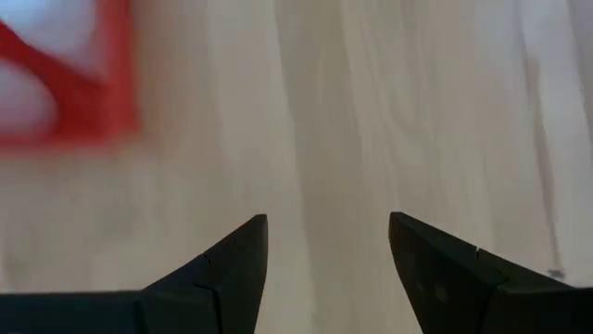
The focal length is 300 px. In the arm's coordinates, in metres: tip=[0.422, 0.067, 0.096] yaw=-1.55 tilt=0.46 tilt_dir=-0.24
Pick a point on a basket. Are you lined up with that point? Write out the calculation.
Basket: at (69, 102)
Going straight down, the gripper lands at: (296, 212)
Gap right in the picture ~ -0.143 m
Gap up in the picture ~ 0.069 m
Picture right, in the arm's axes = (cos(yaw), sin(yaw)) = (cos(-1.55), sin(-1.55)) = (0.021, -1.000)
Picture up, in the arm's axes = (-sin(yaw), cos(yaw)) = (1.000, 0.021)
Move = gap right * picture right + gap up * picture up = -0.143 * (0.021, -1.000) + 0.069 * (1.000, 0.021) = (0.066, 0.144) m
New position = tip + move = (0.422, 0.067) + (0.066, 0.144) = (0.488, 0.211) m
Distance to move = sqrt(0.066**2 + 0.144**2) = 0.158 m
Lined up (within 0.02 m)? 0.158 >= 0.02, so no
